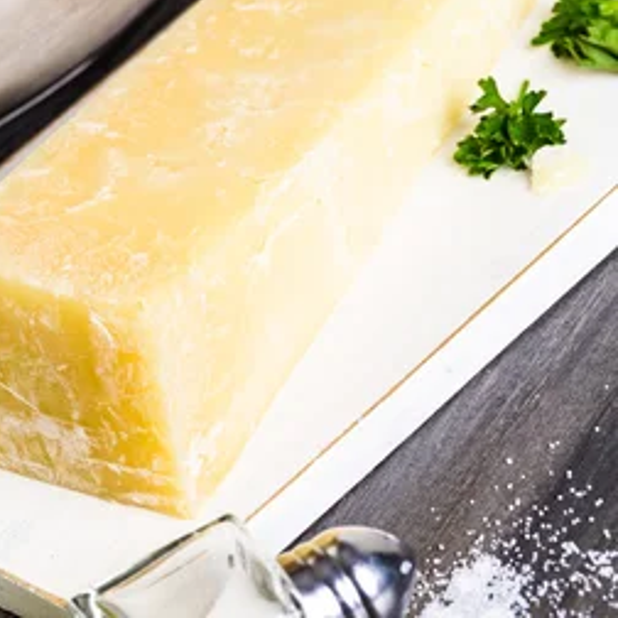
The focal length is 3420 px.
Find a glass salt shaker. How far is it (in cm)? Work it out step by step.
Pixel: (261, 579)
Opposite edges: (74, 599), (415, 570)
Size in the image = √((415 - 74)² + (599 - 570)²) = 342 px
True size ≈ 5.8 cm
Distance = focal length × true size / size in the image = 3420 × 5.8 / 342 = 58.0 cm
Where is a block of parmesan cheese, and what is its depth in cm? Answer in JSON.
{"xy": [234, 180], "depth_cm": 64.4}
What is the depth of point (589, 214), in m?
0.659
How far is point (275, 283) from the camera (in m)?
0.641
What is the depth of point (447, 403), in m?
0.652
